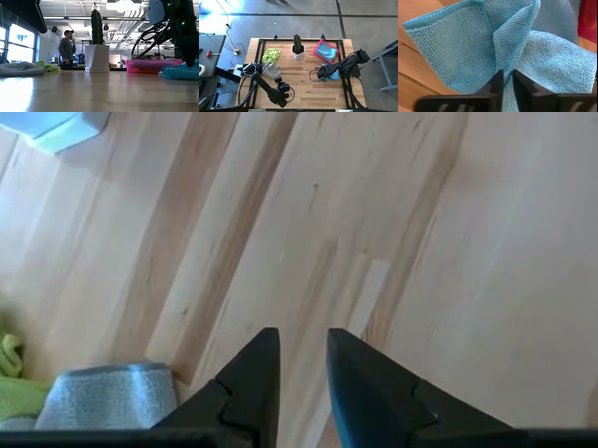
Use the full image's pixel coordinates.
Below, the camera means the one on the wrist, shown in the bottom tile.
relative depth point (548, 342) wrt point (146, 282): -10.1 cm
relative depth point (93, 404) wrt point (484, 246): 6.9 cm
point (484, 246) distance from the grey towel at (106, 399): 24.5 cm
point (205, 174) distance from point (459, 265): 17.2 cm
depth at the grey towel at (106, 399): 26.2 cm
